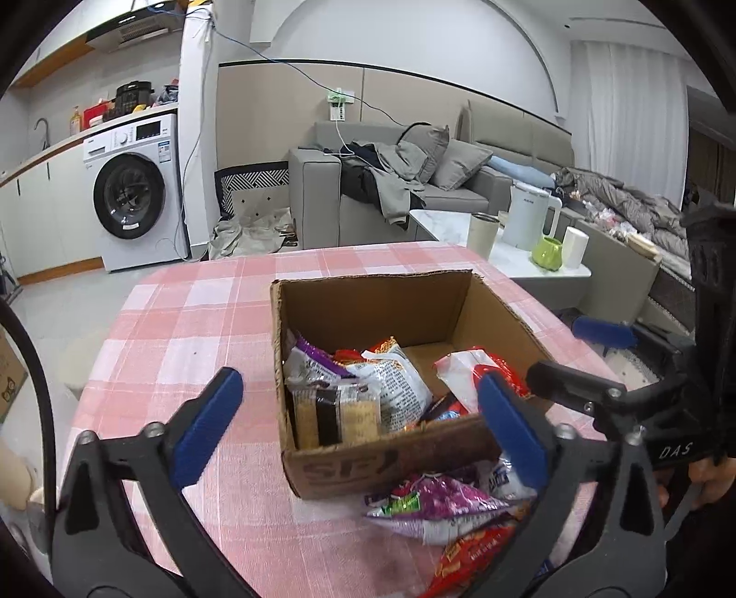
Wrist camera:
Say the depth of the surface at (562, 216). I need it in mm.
About 1096 millimeters.
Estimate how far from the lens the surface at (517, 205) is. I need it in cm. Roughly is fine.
About 91 centimeters.
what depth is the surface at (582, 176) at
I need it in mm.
About 1837 millimeters.
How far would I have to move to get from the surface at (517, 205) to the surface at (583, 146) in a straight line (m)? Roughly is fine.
About 3.06 meters.
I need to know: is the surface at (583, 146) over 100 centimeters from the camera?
Yes.
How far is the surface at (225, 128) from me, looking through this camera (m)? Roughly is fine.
About 1.63 meters.
